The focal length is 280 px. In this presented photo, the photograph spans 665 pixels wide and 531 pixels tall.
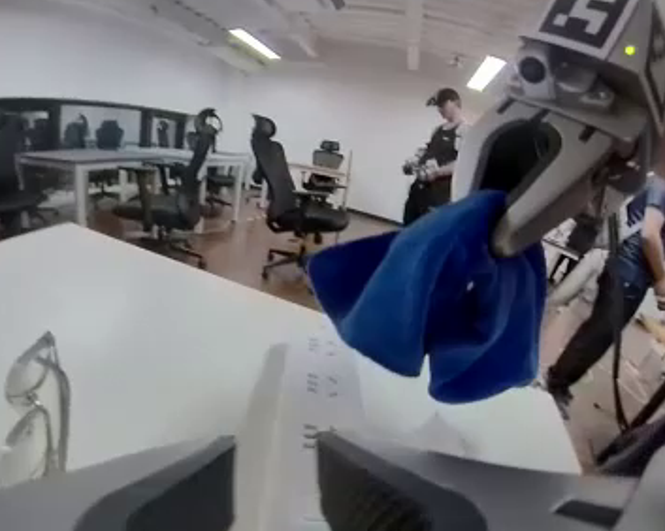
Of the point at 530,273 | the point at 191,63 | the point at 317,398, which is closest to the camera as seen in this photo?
the point at 530,273

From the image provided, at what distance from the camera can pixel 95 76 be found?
2.47 m

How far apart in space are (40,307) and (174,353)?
161 millimetres

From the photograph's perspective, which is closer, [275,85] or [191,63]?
[191,63]

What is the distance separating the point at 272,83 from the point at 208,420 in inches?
227.80

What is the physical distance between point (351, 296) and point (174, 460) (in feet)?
0.43

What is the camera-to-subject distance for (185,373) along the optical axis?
189 mm

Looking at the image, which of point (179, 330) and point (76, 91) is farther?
point (76, 91)

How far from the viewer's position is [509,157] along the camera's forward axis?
0.604 ft

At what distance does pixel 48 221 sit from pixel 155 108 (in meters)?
2.42

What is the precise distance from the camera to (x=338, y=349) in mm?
275

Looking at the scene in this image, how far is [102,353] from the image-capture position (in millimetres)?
174

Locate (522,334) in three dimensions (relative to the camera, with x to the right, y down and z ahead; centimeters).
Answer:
(11.9, 4.0, 16.4)

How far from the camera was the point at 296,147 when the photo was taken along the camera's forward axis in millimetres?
4725

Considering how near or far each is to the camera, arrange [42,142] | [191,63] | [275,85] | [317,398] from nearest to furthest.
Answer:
[317,398] → [42,142] → [191,63] → [275,85]

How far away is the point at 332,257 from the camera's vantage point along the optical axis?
17.5 centimetres

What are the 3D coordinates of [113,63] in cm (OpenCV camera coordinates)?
(-268.2, -279.7, 263.5)

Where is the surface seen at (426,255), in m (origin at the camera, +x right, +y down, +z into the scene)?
(0.044, -0.005, 0.136)

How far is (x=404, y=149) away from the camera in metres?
4.49

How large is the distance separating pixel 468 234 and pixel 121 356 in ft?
0.83

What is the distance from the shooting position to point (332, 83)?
15.065 ft

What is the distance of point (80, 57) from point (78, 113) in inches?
28.50

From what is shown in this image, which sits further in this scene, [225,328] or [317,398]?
[225,328]
